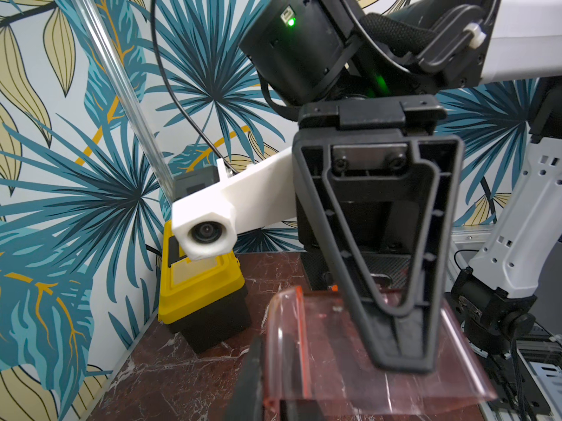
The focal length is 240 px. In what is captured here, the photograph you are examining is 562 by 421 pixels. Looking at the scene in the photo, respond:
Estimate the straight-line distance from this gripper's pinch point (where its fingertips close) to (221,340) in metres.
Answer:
0.525

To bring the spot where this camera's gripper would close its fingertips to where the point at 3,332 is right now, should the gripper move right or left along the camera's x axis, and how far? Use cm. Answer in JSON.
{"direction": "left", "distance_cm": 48.3}

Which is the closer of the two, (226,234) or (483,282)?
(226,234)

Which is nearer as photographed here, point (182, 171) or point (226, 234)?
point (226, 234)

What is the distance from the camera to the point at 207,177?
0.140 metres

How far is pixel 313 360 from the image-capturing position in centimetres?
7.9

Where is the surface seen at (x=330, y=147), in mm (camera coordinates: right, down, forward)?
(21, -25, 100)

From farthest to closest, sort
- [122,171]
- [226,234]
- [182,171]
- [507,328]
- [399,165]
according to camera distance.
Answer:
[182,171] → [122,171] → [507,328] → [226,234] → [399,165]

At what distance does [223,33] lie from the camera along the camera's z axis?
550mm

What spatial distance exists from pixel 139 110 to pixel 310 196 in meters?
0.772

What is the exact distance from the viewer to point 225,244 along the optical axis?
141 mm

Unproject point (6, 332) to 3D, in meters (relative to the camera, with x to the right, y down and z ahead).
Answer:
(-0.485, 0.203, 0.398)

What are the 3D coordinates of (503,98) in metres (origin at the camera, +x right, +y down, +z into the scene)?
(0.483, -0.229, 0.532)

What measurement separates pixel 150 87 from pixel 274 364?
771 millimetres

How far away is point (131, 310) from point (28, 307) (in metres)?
0.227

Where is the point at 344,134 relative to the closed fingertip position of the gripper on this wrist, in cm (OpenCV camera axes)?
(3.1, -8.1, 0.9)

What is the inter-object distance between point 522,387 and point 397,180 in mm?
483

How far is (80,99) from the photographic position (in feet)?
1.813

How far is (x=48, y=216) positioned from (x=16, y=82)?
0.252 m

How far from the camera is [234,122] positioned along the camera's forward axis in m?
0.647

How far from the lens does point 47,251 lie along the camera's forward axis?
0.466m

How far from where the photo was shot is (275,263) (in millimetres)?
729

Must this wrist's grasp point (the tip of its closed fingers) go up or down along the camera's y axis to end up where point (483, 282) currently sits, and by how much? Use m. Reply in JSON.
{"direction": "down", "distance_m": 0.051}

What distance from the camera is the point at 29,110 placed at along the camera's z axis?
17.96 inches

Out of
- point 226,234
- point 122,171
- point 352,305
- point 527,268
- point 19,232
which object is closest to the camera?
point 352,305

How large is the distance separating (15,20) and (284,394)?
761 millimetres
